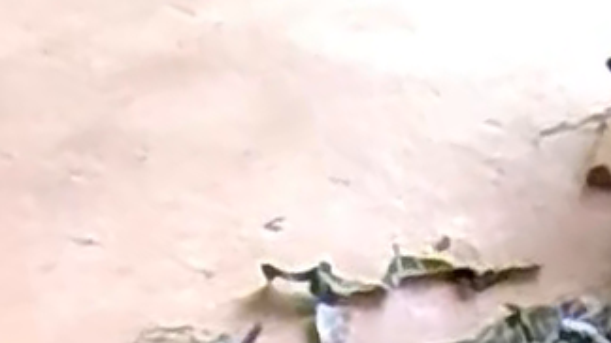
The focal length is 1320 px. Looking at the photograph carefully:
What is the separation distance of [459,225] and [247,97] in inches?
10.29

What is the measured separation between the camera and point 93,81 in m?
1.266

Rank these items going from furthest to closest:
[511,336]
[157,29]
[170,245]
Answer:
1. [157,29]
2. [170,245]
3. [511,336]

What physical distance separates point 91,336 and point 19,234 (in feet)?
0.495

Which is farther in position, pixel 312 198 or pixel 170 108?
pixel 170 108

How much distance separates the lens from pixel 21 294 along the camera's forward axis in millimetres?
1038

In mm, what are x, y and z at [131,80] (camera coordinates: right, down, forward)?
(-166, -87, 1264)

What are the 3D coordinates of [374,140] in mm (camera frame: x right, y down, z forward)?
(59, -27, 1137)

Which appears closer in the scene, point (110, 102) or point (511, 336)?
point (511, 336)

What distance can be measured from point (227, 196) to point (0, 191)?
0.635ft

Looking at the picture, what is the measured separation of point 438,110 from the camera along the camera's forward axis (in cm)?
114.0

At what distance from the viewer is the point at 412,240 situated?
1034mm

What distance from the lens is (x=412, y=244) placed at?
102.5 centimetres

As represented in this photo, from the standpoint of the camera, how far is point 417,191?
43.11 inches

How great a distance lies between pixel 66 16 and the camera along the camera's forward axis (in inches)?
54.43

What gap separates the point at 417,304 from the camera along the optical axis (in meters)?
0.988

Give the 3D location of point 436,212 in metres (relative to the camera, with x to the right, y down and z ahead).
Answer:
(0.107, 0.033, 1.076)

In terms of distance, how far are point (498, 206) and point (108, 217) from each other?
0.323 m

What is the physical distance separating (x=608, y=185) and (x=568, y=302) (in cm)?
17.7

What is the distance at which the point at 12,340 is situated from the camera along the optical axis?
1.022 metres

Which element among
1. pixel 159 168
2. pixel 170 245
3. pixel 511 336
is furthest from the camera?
pixel 159 168

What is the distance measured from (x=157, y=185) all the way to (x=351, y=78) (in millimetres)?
202

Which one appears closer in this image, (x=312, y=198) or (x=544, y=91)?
(x=312, y=198)
